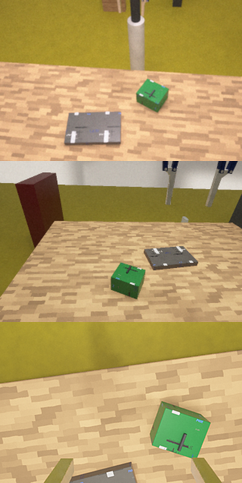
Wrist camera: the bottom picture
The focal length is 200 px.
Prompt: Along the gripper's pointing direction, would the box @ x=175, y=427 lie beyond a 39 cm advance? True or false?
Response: False

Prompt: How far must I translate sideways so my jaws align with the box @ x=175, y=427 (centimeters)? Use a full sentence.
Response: In the left-right direction, the box @ x=175, y=427 is displaced from the claw by 9.0 cm to the right.

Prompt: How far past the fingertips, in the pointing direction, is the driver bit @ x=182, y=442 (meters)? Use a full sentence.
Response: The along-axis distance from the fingertips to the driver bit @ x=182, y=442 works out to 0.271 m.

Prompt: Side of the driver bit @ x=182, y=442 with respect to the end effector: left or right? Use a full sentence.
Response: From the hand's current position, the driver bit @ x=182, y=442 is to the right.

